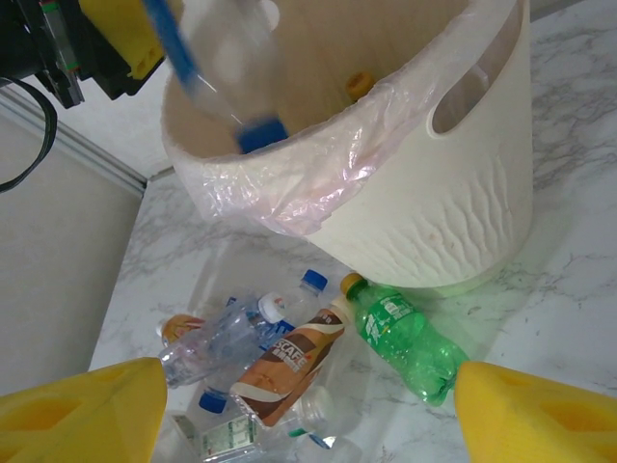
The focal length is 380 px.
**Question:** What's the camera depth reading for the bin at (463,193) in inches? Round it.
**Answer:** approximately 10 in

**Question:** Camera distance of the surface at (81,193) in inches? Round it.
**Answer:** approximately 33 in

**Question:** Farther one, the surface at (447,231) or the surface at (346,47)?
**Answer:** the surface at (346,47)

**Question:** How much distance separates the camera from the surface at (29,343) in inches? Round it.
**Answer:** approximately 27 in

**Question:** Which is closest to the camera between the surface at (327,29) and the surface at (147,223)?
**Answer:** the surface at (327,29)

